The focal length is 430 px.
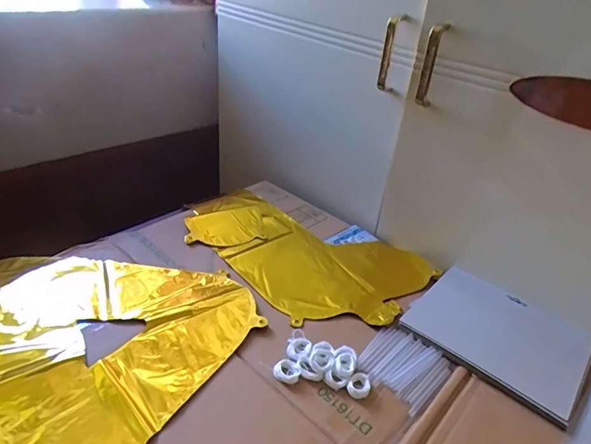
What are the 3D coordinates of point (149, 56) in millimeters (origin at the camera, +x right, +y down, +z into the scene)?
(-371, -421, 1104)

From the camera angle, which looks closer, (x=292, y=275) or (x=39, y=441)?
(x=39, y=441)

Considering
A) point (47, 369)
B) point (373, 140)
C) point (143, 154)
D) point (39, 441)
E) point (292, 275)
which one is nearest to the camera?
point (39, 441)

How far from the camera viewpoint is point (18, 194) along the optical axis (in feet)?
3.03

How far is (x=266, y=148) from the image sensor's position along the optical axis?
1.14 m

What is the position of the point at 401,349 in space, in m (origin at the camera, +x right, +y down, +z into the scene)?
(0.124, 0.149, 0.508)

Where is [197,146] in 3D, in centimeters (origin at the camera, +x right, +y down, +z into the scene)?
(-24.9, -19.1, 110.2)

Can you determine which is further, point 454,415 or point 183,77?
point 183,77

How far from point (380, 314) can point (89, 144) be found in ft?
3.42

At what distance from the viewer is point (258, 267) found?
0.62 m

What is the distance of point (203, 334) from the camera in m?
0.50

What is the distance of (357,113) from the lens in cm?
112.1

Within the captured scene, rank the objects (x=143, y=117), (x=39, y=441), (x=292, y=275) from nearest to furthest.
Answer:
(x=39, y=441) → (x=292, y=275) → (x=143, y=117)

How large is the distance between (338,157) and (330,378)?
2.653ft

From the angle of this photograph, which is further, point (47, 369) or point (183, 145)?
point (183, 145)

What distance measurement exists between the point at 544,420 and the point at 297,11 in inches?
47.68

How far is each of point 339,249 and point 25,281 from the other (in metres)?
0.44

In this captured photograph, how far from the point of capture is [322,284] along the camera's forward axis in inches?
23.50

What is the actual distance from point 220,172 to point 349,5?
0.75 m

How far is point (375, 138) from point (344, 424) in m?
0.86

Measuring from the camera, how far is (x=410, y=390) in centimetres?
46.4

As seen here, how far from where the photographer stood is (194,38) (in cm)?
113.3

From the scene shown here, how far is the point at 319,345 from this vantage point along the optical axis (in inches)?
19.48
